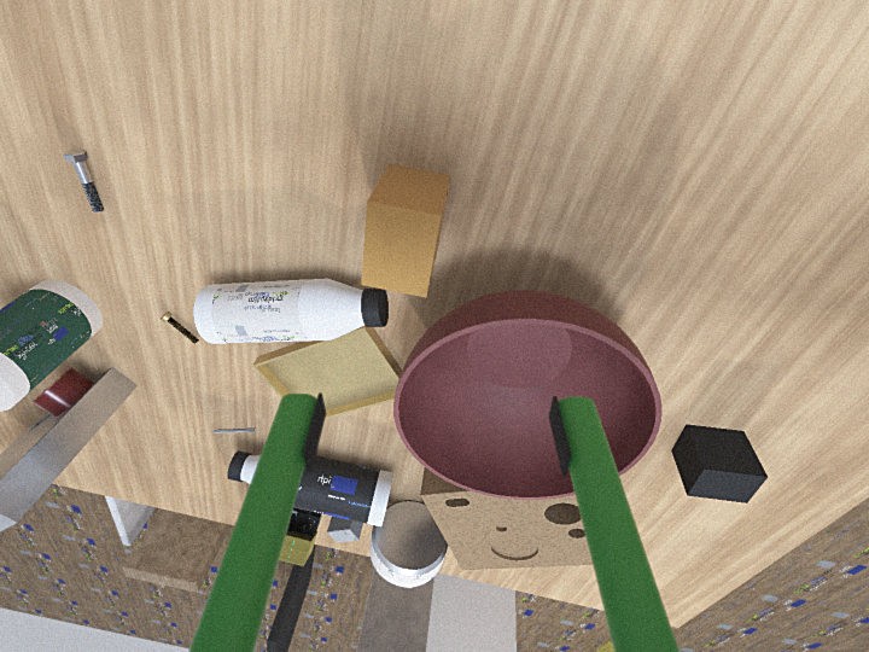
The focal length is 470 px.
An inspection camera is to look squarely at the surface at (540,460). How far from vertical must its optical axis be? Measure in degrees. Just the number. 73
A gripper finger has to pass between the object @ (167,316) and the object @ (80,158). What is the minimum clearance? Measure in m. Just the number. 0.095
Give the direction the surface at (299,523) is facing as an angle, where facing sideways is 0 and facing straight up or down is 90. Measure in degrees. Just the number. 90
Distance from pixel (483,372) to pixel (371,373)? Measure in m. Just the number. 0.102
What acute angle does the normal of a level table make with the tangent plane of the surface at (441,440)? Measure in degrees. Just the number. 14
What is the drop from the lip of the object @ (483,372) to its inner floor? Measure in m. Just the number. 0.080
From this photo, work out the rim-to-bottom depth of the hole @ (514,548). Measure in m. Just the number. 0.003
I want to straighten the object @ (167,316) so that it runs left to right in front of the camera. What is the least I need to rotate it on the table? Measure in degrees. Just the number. 53
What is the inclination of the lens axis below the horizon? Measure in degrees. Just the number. 52
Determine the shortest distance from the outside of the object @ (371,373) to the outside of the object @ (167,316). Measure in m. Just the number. 0.053
